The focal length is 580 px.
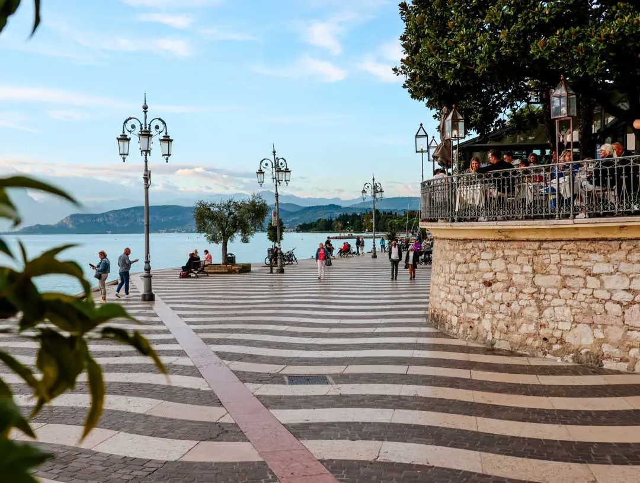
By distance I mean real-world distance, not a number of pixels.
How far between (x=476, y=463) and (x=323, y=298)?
42.8ft

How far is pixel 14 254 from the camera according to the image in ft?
3.05

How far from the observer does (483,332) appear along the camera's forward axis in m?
11.4

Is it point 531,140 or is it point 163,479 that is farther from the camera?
point 531,140

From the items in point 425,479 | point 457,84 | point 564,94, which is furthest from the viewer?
point 457,84

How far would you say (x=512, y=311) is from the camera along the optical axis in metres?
10.9

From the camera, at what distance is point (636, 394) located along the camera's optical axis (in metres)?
7.98

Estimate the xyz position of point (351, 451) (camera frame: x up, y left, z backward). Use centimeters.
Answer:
(-215, -33, -592)

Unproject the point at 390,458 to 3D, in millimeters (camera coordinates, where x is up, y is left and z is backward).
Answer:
(-2150, -697, -5723)

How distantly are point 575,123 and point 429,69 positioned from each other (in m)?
5.97

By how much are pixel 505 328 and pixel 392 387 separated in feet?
12.1

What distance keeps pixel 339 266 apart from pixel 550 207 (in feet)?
83.6

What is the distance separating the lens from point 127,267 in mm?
20172

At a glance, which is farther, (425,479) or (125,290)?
(125,290)

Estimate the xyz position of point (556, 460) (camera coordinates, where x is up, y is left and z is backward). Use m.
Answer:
(-2.16, -2.34, -5.71)

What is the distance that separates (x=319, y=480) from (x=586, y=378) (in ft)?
18.0

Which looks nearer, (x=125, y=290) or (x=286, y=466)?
(x=286, y=466)

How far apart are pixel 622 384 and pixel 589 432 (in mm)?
2439

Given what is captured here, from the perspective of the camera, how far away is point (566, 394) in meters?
7.98

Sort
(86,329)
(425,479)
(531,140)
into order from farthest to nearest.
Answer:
(531,140) > (425,479) > (86,329)

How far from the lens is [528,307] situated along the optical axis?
10.6 m

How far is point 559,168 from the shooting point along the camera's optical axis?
1093 cm

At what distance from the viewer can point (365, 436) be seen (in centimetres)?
633
